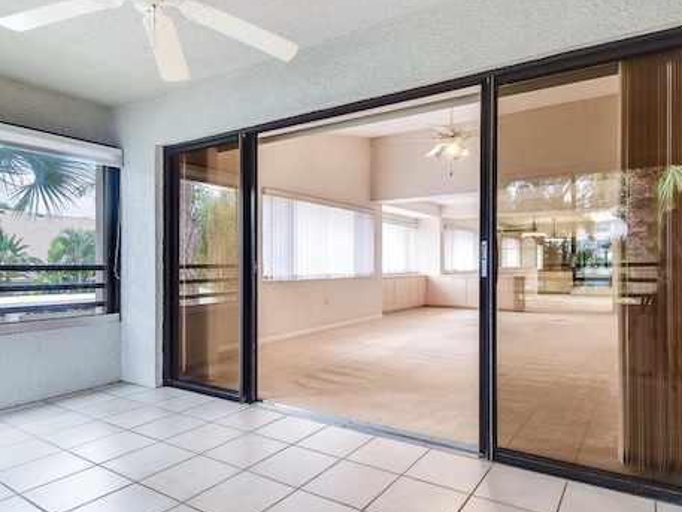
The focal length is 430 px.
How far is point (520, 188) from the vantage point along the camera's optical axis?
7.64 ft

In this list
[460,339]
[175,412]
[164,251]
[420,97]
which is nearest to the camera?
[420,97]

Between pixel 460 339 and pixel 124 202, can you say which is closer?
pixel 124 202

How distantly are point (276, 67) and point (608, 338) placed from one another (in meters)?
2.82

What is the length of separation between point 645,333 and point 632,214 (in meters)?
0.59

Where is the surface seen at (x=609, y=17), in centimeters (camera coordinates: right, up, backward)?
(128, 114, -189)

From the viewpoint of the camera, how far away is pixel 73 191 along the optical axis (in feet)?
13.4

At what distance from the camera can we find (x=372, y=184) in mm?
7928

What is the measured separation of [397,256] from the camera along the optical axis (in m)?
9.66

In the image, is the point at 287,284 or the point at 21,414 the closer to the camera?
the point at 21,414

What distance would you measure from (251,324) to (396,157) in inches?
197

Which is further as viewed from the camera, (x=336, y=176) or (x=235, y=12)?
(x=336, y=176)

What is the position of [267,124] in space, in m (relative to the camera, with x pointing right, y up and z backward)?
(-0.55, 1.02, -3.35)

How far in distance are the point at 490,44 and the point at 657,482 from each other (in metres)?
2.36

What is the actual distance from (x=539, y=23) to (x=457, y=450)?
242cm

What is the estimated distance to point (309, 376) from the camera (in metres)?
4.18

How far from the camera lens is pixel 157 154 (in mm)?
3992

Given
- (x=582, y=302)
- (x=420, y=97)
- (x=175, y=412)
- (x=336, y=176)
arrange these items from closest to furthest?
(x=582, y=302), (x=420, y=97), (x=175, y=412), (x=336, y=176)

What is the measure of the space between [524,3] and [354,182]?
5.48m

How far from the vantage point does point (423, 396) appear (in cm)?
350

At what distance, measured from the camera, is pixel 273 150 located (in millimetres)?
5949

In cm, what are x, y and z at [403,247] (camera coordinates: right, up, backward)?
(149, 22, -991)

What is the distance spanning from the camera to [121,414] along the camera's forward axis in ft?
11.1
